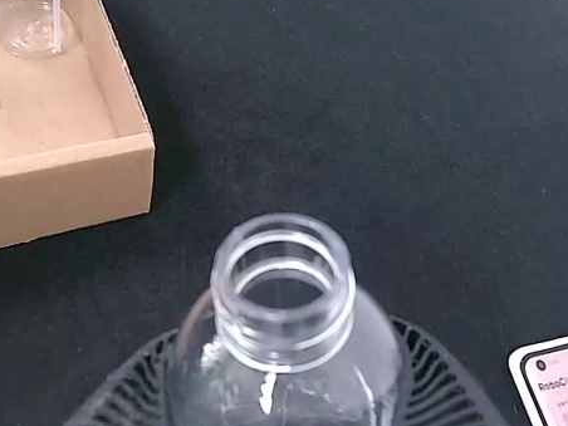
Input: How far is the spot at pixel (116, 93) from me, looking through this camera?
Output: 25.1 centimetres.
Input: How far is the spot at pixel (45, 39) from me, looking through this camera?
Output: 28.8 centimetres.
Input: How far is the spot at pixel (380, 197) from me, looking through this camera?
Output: 29.0 centimetres.
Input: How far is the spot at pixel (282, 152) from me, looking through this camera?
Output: 29.0 centimetres.
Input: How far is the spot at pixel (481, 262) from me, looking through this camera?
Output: 28.5 centimetres.
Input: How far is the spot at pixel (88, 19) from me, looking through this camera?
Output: 26.3 centimetres.
